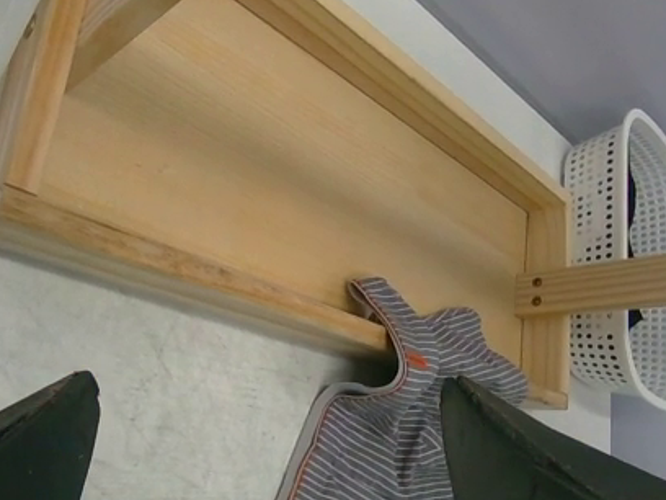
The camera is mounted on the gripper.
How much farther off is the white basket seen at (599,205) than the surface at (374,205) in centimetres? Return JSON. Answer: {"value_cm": 23.0}
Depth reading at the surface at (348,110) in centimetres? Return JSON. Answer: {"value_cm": 53.6}
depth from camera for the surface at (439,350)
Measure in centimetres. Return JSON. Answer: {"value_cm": 49.6}
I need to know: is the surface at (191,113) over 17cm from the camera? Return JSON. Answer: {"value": true}
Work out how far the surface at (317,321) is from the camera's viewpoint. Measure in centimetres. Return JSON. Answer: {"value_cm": 40.9}
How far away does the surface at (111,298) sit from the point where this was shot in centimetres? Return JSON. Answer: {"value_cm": 36.2}
